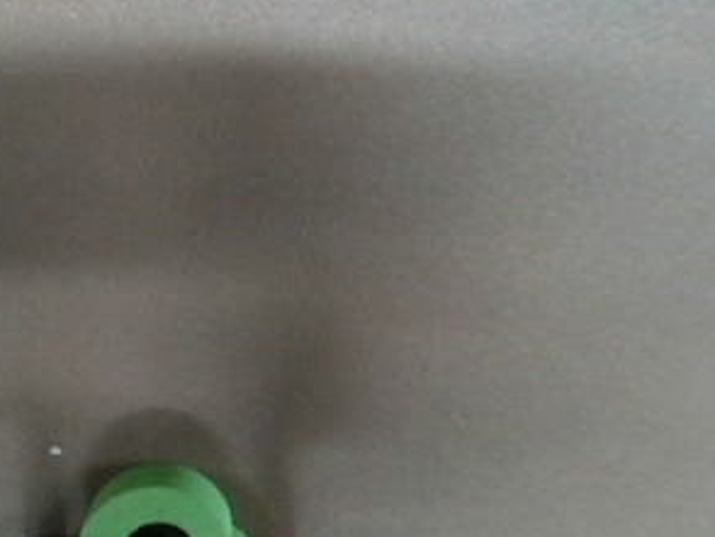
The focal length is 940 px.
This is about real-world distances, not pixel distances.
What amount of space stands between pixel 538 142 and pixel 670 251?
26 mm

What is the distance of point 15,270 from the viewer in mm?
136

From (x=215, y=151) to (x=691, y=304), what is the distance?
0.074m

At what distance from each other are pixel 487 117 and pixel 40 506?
0.304 ft

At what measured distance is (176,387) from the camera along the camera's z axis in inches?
5.67

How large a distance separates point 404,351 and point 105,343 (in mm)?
46

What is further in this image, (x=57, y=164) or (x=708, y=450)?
(x=708, y=450)

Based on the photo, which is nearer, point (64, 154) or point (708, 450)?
point (64, 154)

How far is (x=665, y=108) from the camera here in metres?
0.138

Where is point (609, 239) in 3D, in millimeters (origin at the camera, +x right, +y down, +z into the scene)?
(36, -4, 143)

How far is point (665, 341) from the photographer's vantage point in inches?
5.85

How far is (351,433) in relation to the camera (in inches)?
5.86

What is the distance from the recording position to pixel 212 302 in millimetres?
140

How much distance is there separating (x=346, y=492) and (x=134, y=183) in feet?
0.195

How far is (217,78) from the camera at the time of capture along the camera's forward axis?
131mm

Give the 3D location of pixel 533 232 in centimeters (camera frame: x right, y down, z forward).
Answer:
(2.5, -0.5, 14.2)

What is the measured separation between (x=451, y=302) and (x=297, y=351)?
0.079ft

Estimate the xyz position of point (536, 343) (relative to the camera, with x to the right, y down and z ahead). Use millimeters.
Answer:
(26, 11, 147)

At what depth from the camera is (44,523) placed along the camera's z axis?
0.489 feet

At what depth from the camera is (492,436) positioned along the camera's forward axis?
151 millimetres
